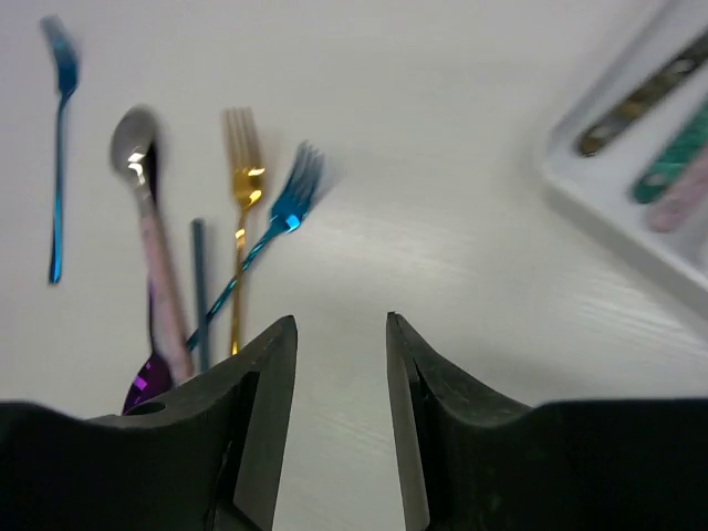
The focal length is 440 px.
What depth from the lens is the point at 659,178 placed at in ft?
0.681

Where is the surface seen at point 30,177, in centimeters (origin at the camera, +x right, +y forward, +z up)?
(-27.3, 36.3, 7.7)

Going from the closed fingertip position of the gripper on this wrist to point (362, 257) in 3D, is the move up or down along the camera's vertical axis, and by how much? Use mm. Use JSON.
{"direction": "up", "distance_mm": 26}

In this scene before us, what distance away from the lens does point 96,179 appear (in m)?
0.337

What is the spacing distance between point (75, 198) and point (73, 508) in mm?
374

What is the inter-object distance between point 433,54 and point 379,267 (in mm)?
130

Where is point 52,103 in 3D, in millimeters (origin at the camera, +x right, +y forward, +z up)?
(-255, 363, 139)

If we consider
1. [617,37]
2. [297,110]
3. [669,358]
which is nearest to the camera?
[669,358]

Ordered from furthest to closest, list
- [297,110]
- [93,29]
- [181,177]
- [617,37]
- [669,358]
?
[93,29] > [181,177] > [297,110] > [617,37] > [669,358]

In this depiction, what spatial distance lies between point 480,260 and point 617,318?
0.237ft

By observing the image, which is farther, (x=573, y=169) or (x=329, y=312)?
(x=329, y=312)

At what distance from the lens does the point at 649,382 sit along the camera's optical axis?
208 mm

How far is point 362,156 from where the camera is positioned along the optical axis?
266 millimetres

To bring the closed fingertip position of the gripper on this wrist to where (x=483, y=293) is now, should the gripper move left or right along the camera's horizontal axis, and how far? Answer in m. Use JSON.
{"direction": "right", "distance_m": 0.074}

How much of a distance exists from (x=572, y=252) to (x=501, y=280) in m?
0.038

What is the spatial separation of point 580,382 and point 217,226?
236 millimetres

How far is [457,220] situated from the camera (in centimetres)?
24.4

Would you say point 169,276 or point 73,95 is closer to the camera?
point 169,276

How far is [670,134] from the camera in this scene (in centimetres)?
21.1

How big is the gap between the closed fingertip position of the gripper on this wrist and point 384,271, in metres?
0.109

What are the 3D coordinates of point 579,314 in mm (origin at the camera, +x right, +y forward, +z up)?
(113, 220, -23)

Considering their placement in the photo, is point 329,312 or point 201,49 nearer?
point 329,312

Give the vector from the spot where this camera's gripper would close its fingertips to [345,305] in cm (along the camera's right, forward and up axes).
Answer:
(-0.1, 11.1, -0.3)

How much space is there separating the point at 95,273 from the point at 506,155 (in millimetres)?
301

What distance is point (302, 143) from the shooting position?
0.919ft

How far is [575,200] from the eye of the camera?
0.737 ft

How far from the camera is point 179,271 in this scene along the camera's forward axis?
0.991ft
